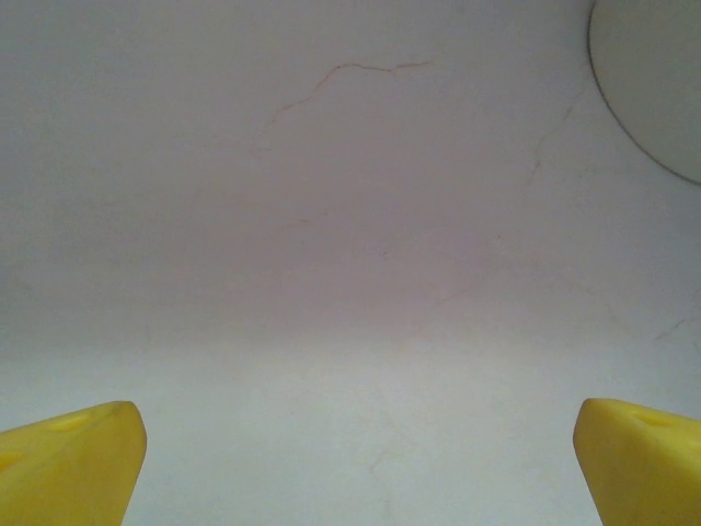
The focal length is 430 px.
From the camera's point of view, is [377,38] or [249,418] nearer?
[249,418]

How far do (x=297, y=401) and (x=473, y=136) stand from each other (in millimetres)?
209

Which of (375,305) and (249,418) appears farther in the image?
(375,305)

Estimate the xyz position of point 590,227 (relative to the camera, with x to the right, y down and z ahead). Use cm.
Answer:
(17.3, -2.5, 30.8)

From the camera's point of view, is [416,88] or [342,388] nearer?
[342,388]

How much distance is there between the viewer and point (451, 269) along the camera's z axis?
26.6cm

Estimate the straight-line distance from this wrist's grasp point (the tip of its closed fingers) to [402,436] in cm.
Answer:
15.2

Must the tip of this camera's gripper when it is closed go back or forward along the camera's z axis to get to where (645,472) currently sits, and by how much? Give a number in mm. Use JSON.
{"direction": "back", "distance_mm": 21}

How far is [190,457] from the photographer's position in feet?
0.656

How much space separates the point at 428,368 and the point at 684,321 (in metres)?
0.210

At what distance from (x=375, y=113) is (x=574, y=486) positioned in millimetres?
259

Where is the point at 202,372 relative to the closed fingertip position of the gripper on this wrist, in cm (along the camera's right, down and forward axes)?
(-7.5, 1.9, 11.7)

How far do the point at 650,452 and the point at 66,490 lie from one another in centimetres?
9.8

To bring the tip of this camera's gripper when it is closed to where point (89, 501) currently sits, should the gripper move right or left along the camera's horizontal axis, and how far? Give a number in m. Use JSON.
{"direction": "left", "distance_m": 0.049}

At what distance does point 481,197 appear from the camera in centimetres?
28.7

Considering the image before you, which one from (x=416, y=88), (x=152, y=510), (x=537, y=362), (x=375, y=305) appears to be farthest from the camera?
(x=416, y=88)

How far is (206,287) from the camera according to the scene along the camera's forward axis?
22.2 centimetres

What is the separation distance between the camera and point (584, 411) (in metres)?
0.091

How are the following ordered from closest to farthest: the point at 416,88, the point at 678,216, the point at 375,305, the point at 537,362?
the point at 375,305 → the point at 537,362 → the point at 416,88 → the point at 678,216

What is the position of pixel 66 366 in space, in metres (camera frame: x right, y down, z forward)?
(-0.130, 0.048, 0.195)

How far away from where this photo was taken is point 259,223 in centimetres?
23.8

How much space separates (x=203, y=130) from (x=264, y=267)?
86mm

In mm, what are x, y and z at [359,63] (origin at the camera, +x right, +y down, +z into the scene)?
(6, -133, 286)

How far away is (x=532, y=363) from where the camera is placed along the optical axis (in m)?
0.266

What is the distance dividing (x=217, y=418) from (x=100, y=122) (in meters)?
0.166

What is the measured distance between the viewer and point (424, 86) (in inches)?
11.68

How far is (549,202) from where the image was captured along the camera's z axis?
30.3 cm
